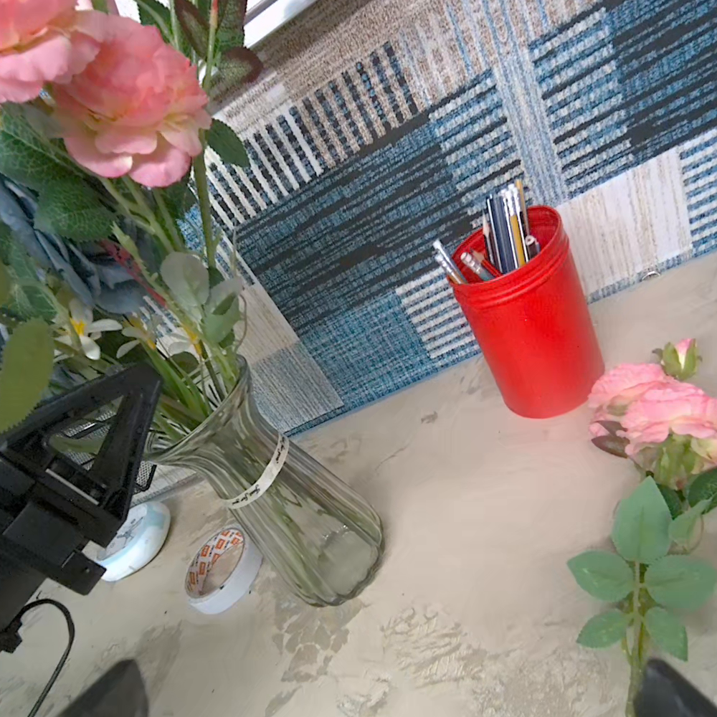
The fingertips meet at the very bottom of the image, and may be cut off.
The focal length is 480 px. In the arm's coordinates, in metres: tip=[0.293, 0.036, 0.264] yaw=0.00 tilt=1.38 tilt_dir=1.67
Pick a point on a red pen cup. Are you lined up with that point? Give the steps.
Red pen cup: pixel (527, 315)
Where the gripper would land if lowered straight down: below the image
Offset right in the image ≈ 0.045 m
Offset up in the image ≈ 0.331 m
Image right, in the arm's axes = (cos(yaw), sin(yaw)) = (cos(0.00), sin(0.00)) = (1.000, 0.000)
Image up, in the arm's axes = (-sin(yaw), cos(yaw)) = (0.000, 1.000)
Move = offset right · image right + offset up · image up = 0.045 · (1.000, 0.000) + 0.331 · (0.000, 1.000) = (0.045, 0.331) m
Target = tip + move = (0.293, 0.036) + (0.045, 0.331) = (0.338, 0.367) m
Distance to move = √(0.045² + 0.331²) = 0.334 m
Lined up (within 0.02 m)? 0.334 ≥ 0.02, so no
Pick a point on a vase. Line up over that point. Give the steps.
Vase: pixel (312, 527)
Where the gripper would land if lowered straight down: below the image
Offset right in the image ≈ -0.171 m
Offset up in the image ≈ 0.218 m
Image right, in the arm's axes = (cos(yaw), sin(yaw)) = (cos(0.00), sin(0.00)) = (1.000, 0.000)
Image up, in the arm's axes = (-sin(yaw), cos(yaw)) = (0.000, 1.000)
Move = offset right · image right + offset up · image up = -0.171 · (1.000, 0.000) + 0.218 · (0.000, 1.000) = (-0.171, 0.218) m
Target = tip + move = (0.293, 0.036) + (-0.171, 0.218) = (0.122, 0.254) m
Distance to move = √((-0.171)² + 0.218²) = 0.277 m
Lined up before moving (within 0.02 m)? 0.277 ≥ 0.02, so no
